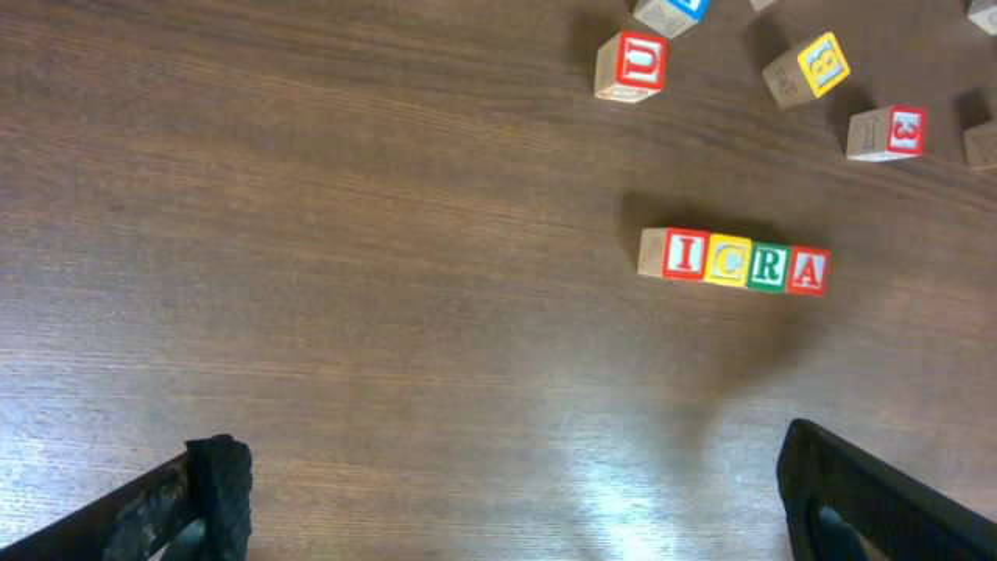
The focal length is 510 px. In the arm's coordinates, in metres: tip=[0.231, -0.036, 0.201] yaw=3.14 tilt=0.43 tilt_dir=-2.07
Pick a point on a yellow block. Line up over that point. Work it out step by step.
Yellow block: at (728, 264)
Where the gripper would land: (420, 309)
Offset right in the image ≈ 0.187 m
Offset up in the image ≈ 0.029 m
Image right, in the arm's axes = (cos(yaw), sin(yaw)) = (cos(3.14), sin(3.14)) = (-1.000, 0.002)
Image up, in the arm's axes = (-sin(yaw), cos(yaw)) = (-0.002, -1.000)
Move = offset right × image right + offset up × image up = 0.187 × (-1.000, 0.002) + 0.029 × (-0.002, -1.000) = (-0.187, -0.029) m
Target = tip + move = (0.231, -0.036) + (-0.187, -0.029) = (0.044, -0.065) m
Distance to move = √((-0.187)² + (-0.029)²) = 0.189 m
Lined up before the move (within 0.02 m)? 0.189 ≥ 0.02, so no
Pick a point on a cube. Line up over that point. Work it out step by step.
Cube: at (888, 131)
Where the gripper would land: (420, 309)
Offset right in the image ≈ 0.303 m
Offset up in the image ≈ 0.116 m
Image right, in the arm's axes = (cos(yaw), sin(yaw)) = (cos(3.14), sin(3.14)) = (-1.000, 0.002)
Image up, in the arm's axes = (-sin(yaw), cos(yaw)) = (-0.002, -1.000)
Move = offset right × image right + offset up × image up = 0.303 × (-1.000, 0.002) + 0.116 × (-0.002, -1.000) = (-0.303, -0.115) m
Target = tip + move = (0.231, -0.036) + (-0.303, -0.115) = (-0.072, -0.151) m
Distance to move = √((-0.303)² + (-0.115)²) = 0.324 m
Lined up before the move (within 0.02 m)? 0.324 ≥ 0.02, so no
